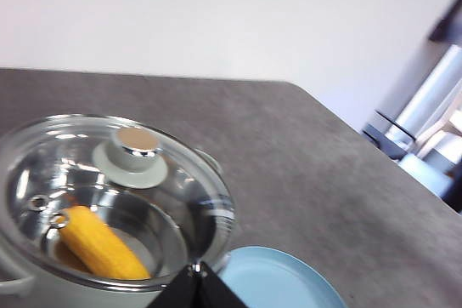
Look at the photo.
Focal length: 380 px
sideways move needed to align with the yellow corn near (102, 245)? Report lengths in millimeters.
left 92
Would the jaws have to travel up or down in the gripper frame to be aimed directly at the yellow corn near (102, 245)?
down
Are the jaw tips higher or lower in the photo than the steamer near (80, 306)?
higher
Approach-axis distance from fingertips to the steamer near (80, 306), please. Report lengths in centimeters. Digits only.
13
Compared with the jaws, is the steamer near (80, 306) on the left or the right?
left
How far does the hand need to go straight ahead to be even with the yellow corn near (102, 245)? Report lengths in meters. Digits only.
0.22
